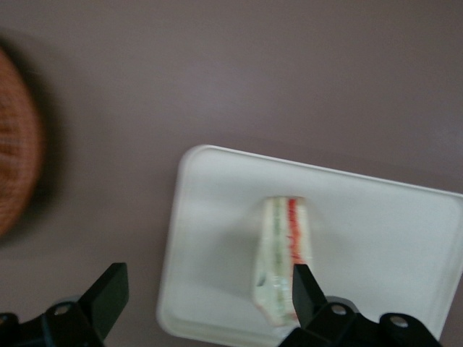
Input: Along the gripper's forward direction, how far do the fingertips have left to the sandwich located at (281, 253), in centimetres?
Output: 13.0 cm
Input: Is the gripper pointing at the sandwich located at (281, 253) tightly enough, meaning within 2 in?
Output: No
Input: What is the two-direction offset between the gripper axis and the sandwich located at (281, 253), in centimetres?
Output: 6.5 cm to the right, 5.2 cm down
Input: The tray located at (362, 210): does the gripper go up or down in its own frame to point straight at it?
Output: Down
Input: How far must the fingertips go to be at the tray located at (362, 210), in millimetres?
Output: 262 mm
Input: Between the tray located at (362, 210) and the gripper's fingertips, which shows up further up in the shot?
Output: The tray located at (362, 210)
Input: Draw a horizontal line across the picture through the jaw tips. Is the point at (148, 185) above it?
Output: Yes
